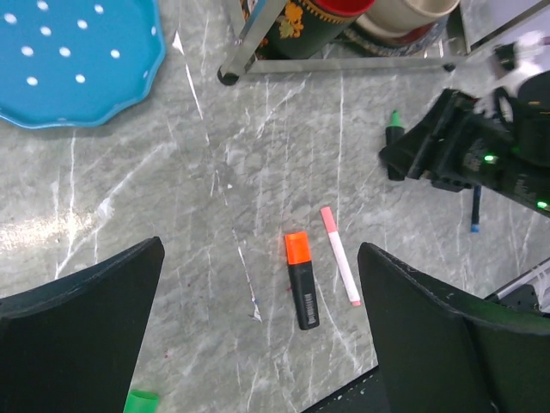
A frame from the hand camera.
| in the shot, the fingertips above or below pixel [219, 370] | Above. |
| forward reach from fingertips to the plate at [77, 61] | 21.4 cm. |
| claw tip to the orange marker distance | 22.6 cm. |
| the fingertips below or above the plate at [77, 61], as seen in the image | Below. |
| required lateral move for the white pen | Right. |
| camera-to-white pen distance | 39.9 cm. |
